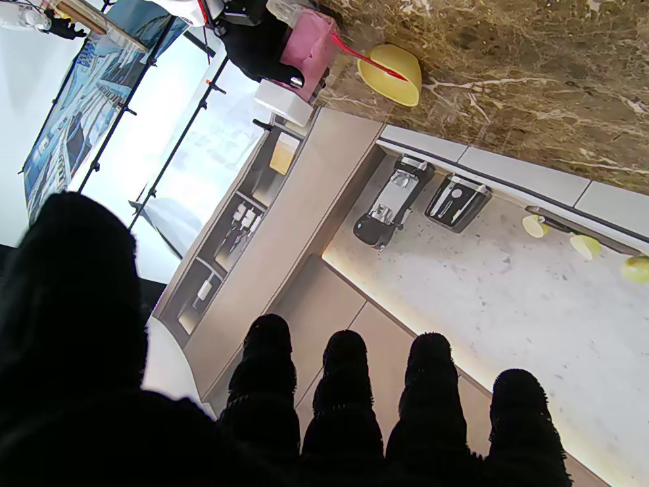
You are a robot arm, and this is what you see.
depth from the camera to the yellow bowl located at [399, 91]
507 millimeters

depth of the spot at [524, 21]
315 millimeters

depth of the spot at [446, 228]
744 millimeters

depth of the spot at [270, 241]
1070 millimeters

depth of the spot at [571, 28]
296 millimeters

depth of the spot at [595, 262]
575 millimeters

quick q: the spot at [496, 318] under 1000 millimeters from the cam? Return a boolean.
true

